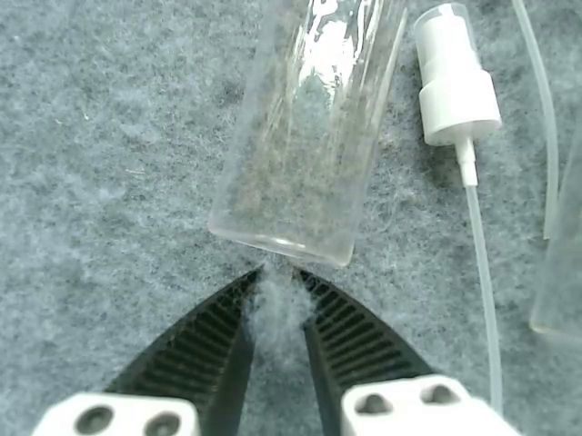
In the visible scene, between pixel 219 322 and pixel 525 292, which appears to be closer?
pixel 219 322

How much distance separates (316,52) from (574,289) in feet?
0.380

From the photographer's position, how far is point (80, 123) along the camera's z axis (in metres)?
0.142

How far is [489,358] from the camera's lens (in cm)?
13.4

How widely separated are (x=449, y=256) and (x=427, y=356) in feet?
0.110

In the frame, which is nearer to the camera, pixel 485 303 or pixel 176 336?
pixel 176 336

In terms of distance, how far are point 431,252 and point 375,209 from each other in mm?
24

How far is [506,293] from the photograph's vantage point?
13.6 cm

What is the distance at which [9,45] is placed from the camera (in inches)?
5.71

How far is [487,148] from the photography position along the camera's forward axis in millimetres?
140

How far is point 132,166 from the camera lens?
14.1 cm

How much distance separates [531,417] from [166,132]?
15.3 centimetres

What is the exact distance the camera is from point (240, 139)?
141mm

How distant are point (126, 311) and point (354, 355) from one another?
0.081 metres

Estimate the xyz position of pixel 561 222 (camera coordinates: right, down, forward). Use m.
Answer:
(0.091, 0.002, 0.138)

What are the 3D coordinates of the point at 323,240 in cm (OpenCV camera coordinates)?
(1.1, 0.8, 13.3)

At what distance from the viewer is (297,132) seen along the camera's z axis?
135mm

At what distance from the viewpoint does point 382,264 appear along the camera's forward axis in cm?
13.7

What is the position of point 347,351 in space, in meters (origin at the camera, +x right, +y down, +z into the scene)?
(0.013, 0.031, 0.094)

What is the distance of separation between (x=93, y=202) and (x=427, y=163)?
114 mm

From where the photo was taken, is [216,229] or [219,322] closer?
[219,322]
